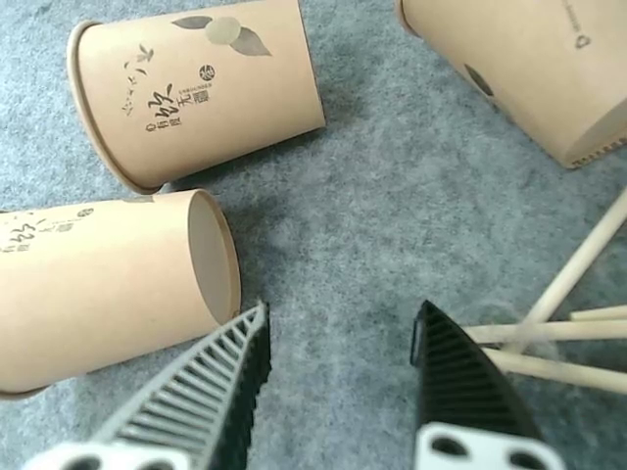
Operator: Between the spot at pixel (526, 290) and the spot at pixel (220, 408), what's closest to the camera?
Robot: The spot at pixel (220, 408)
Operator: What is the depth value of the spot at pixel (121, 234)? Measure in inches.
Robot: 5.2 inches
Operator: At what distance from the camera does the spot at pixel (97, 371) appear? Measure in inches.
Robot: 7.2 inches
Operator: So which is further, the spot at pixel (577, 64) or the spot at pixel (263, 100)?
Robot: The spot at pixel (263, 100)
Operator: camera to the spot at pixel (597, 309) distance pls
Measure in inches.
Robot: 5.2 inches
